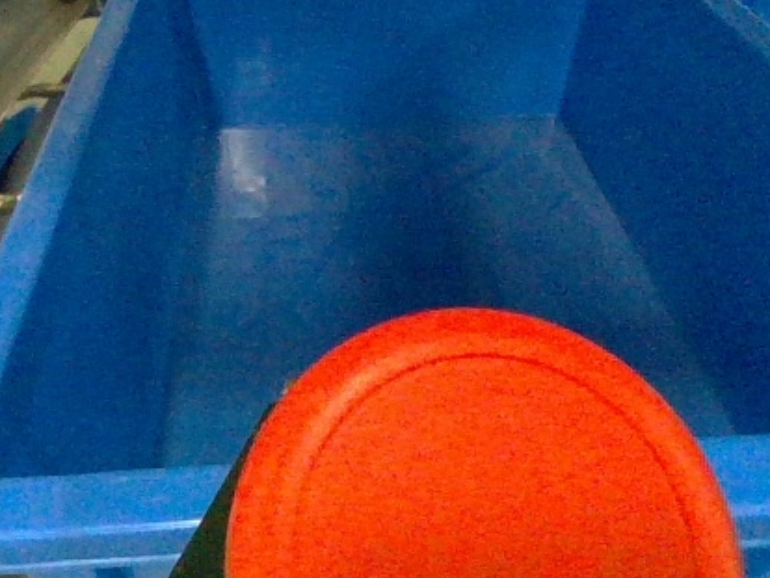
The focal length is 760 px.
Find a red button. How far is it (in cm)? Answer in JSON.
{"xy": [486, 510], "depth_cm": 5.9}
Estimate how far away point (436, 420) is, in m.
0.061
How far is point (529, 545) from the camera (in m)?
0.059
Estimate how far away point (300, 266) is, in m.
0.526
